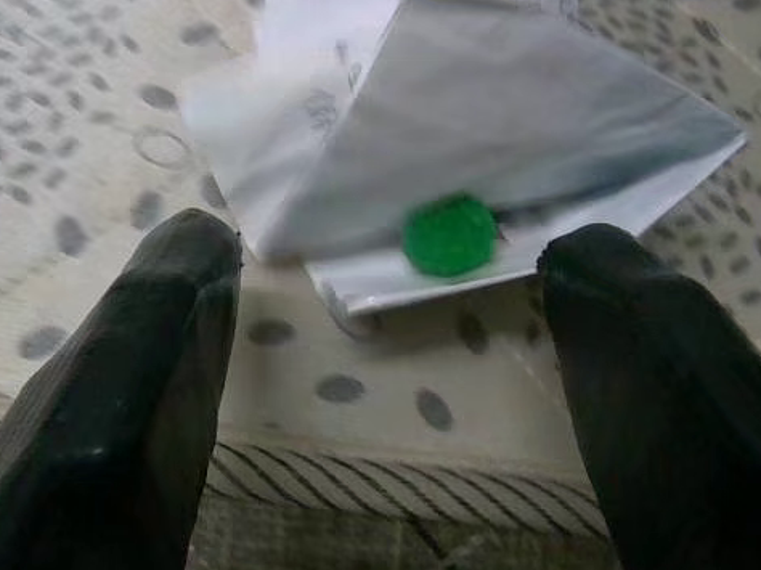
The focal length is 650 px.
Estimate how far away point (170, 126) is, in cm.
14.2
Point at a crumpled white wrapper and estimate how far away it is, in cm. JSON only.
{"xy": [463, 145], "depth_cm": 12.0}
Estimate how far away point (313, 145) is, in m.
0.12
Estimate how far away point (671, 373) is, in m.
0.07
